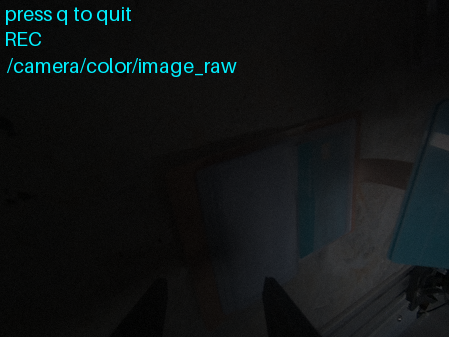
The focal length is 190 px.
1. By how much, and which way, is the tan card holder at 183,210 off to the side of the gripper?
Left by 1.7 centimeters.
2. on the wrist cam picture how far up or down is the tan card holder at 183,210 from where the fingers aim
Up by 2.5 centimeters.
